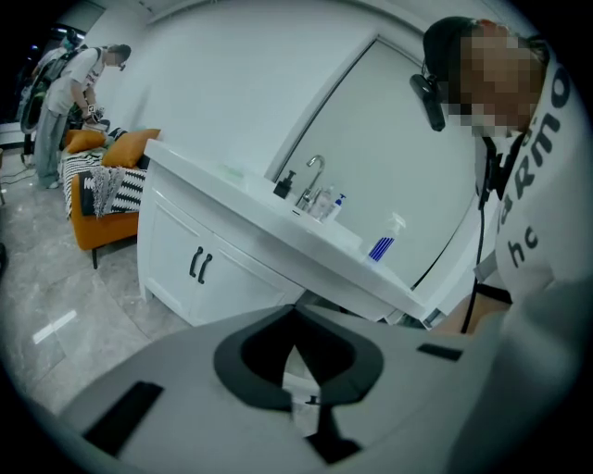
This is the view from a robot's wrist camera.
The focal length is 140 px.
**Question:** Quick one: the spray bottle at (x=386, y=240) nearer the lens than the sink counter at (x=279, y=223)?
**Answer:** no

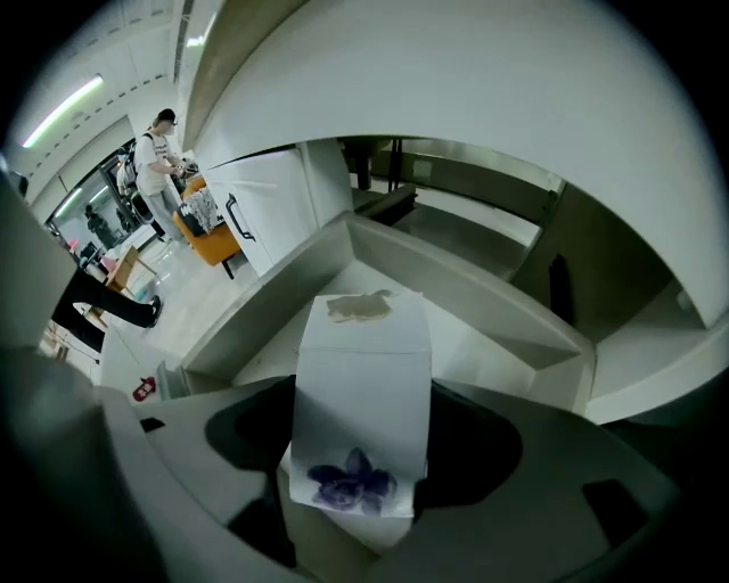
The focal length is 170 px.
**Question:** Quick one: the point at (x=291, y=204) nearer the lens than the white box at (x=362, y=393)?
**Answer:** no

